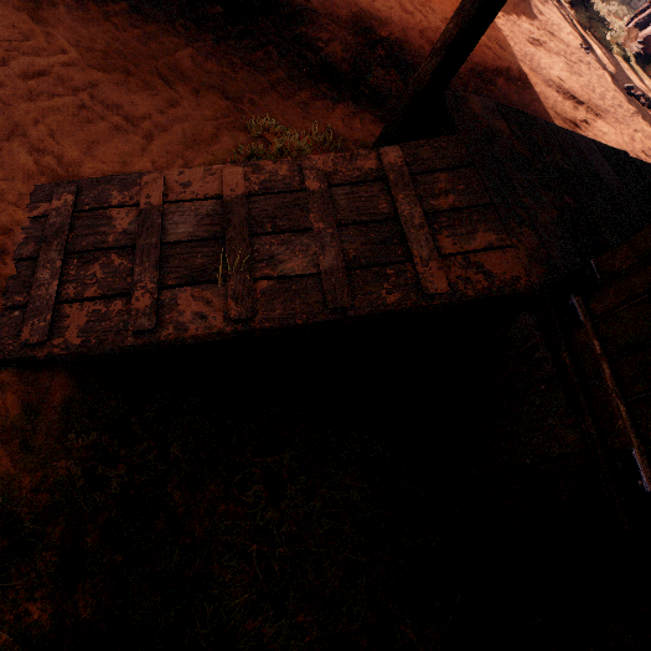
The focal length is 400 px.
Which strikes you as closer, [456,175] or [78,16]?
[456,175]

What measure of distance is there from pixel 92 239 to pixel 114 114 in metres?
1.23

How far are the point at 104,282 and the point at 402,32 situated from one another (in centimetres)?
574

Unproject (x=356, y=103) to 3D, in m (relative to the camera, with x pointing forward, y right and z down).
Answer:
(4.04, 0.30, -2.25)

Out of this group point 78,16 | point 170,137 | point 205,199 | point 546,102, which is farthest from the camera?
point 546,102

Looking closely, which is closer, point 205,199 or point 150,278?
point 150,278

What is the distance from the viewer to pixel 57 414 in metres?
1.63

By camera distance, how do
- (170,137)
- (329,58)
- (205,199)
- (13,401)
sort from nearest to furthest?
(13,401), (205,199), (170,137), (329,58)

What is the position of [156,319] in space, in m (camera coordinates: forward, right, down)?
(1.72, -0.76, -0.03)

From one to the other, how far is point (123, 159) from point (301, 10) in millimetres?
3539

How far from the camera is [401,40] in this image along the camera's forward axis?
539 centimetres

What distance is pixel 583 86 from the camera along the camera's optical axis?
7978 mm

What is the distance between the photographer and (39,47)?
2591mm

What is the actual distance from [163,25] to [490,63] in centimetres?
524

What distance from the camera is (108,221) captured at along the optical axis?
1.97 metres

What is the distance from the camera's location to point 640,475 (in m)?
1.35

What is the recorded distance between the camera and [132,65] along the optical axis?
2917 mm

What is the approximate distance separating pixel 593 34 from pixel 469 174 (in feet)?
42.7

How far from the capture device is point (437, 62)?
2264 mm

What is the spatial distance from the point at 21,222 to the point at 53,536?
5.06ft

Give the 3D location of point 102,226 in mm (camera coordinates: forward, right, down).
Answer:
(1957, -1149, -512)

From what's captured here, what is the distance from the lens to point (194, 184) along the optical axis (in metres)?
2.11

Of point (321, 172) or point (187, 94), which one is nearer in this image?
point (321, 172)
